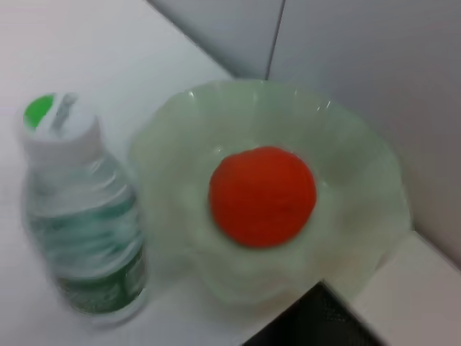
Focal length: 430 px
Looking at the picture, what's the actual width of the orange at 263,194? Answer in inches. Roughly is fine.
Maybe 3 in.

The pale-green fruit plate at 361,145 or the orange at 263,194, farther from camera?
Looks like the pale-green fruit plate.

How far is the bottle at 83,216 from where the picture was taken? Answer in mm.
About 220 mm.

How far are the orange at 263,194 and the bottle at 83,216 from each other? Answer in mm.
I'd say 137 mm.

